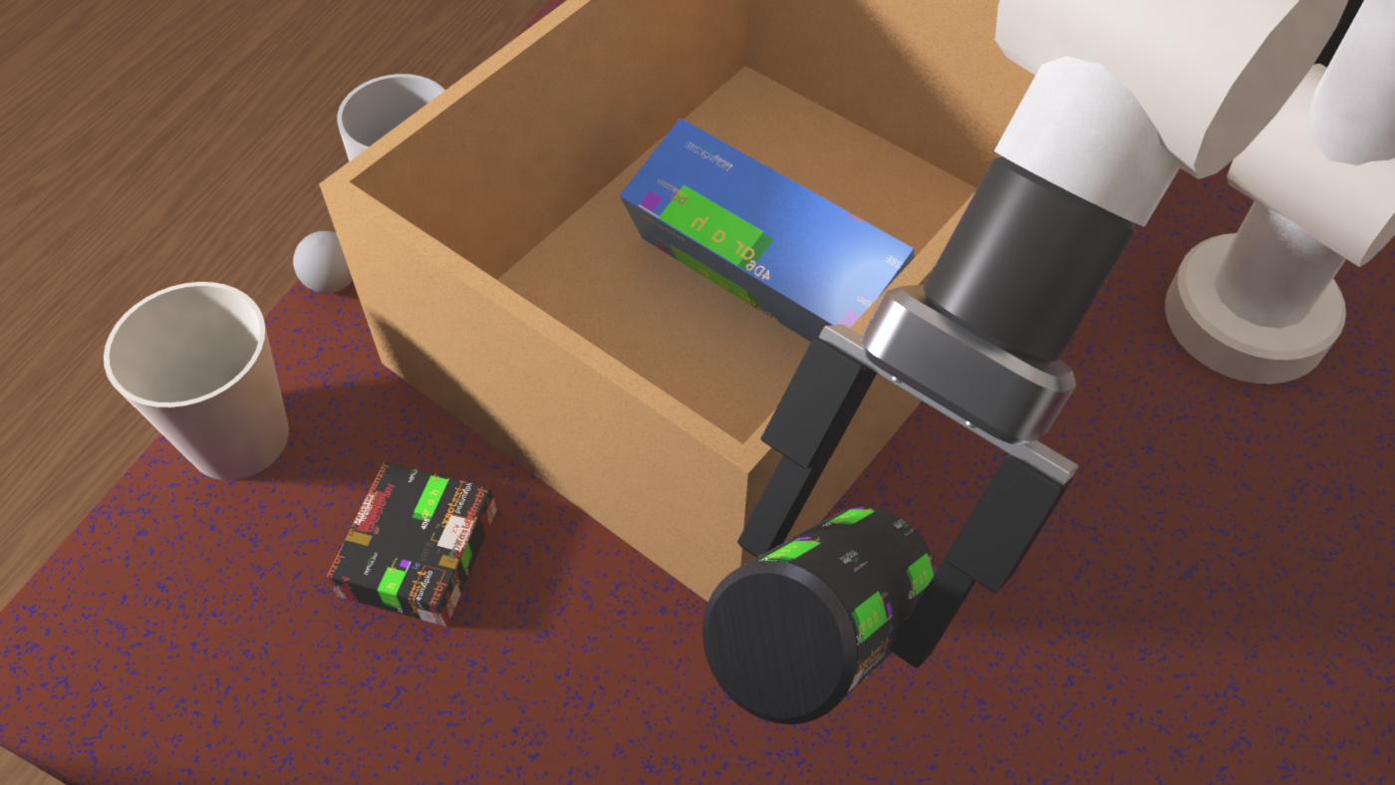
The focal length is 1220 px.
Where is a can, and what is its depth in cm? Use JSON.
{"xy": [815, 614], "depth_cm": 46.9}
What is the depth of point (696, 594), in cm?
72.6
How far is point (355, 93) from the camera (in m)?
0.833
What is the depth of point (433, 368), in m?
0.761
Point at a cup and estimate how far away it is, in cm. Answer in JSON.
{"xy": [194, 363], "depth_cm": 76.5}
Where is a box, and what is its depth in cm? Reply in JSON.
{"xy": [760, 233], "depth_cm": 79.2}
